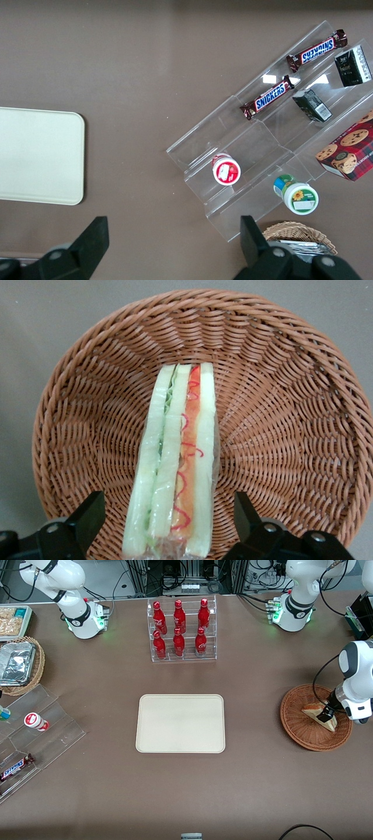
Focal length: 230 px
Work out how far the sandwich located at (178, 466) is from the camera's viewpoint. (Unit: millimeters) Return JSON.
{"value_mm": 144}
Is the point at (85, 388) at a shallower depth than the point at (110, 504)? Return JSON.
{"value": true}
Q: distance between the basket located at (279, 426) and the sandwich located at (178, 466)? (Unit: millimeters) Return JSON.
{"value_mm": 124}
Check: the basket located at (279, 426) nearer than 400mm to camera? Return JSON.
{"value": true}
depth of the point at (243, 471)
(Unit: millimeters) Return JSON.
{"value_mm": 232}
